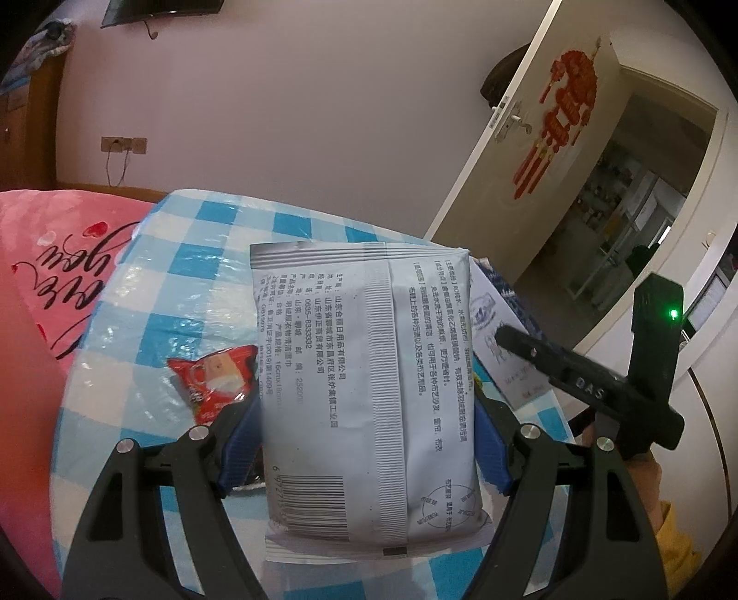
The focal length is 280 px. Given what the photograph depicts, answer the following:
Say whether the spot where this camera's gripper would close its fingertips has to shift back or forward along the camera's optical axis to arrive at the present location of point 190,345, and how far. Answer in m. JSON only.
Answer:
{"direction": "forward", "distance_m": 0.074}

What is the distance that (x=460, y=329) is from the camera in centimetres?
10.1

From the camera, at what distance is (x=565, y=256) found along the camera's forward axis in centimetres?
294.8

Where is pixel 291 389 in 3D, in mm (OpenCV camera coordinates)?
(-26, 31, 94)

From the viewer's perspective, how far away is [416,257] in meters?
0.115

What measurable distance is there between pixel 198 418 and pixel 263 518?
0.263 feet

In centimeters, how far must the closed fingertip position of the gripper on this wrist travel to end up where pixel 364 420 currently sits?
4.1

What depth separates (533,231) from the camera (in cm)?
147.4

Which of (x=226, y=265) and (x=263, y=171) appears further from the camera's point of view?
(x=263, y=171)

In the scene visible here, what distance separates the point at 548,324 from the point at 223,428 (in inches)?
104.02

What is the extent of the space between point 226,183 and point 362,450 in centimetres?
150.4

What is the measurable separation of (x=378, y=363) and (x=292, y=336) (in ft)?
0.108

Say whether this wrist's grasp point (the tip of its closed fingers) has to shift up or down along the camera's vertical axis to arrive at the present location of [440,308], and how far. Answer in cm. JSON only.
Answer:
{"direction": "up", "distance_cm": 3.2}

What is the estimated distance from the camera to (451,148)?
4.212 feet

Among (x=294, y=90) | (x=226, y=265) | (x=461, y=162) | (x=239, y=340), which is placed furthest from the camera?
(x=461, y=162)

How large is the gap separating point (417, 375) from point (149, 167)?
1.666m

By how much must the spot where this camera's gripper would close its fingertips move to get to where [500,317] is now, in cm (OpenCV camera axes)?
(11.3, -2.1, 8.7)

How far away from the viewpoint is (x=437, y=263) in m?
0.112

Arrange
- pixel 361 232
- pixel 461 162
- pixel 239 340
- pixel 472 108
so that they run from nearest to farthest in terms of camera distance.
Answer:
pixel 239 340 → pixel 361 232 → pixel 472 108 → pixel 461 162

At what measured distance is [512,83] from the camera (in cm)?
72.5

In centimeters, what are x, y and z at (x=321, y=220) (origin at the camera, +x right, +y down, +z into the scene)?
(-6.7, -12.6, 42.7)

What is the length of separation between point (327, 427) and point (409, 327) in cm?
4.6

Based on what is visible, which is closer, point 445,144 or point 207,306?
point 207,306

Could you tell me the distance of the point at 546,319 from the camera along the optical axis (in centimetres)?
216.5

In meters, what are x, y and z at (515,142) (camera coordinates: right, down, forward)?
(0.628, -0.658, 0.921)

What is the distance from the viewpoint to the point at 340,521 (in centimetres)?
7.6

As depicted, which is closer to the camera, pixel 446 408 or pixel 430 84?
pixel 446 408
